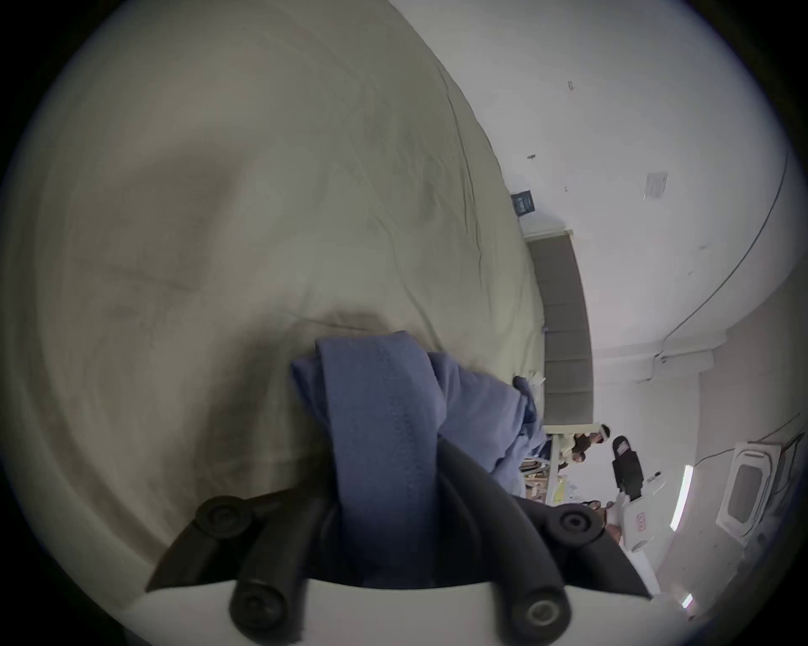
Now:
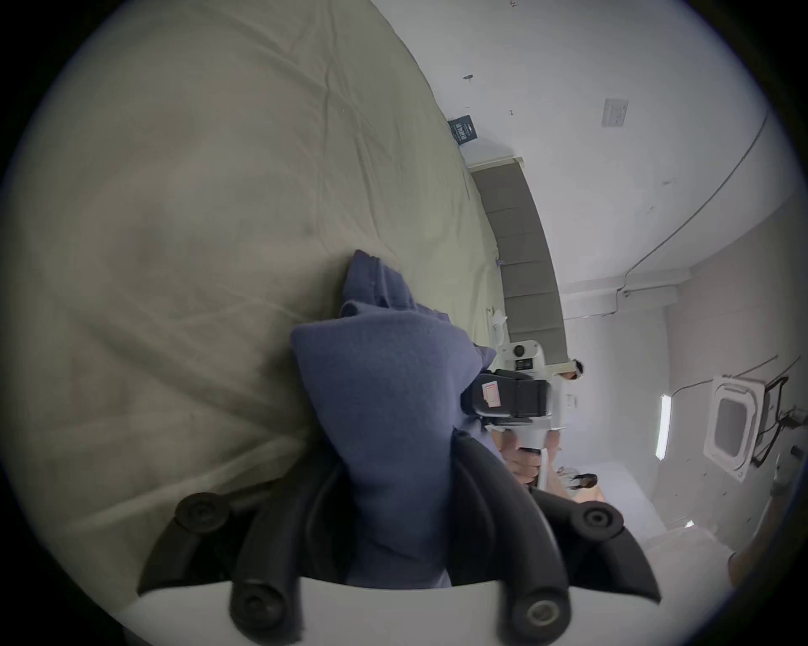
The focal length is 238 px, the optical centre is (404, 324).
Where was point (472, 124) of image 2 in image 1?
[531, 198]
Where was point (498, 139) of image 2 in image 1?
[553, 213]
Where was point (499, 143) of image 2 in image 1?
[554, 216]
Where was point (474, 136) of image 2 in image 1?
[532, 209]
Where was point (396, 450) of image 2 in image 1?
[489, 422]
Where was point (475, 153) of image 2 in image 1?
[532, 224]
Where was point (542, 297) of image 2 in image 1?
[577, 362]
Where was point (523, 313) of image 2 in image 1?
[559, 375]
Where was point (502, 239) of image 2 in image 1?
[548, 307]
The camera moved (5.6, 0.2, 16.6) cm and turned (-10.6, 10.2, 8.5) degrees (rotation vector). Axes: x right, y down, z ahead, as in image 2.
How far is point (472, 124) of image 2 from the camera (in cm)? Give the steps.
Match in image 1: (531, 198)
Lens distortion: too large to triangulate
Estimated depth: about 89.0 cm
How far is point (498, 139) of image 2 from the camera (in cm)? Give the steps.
Match in image 1: (553, 213)
Lens distortion: too large to triangulate
Estimated depth: about 98.0 cm
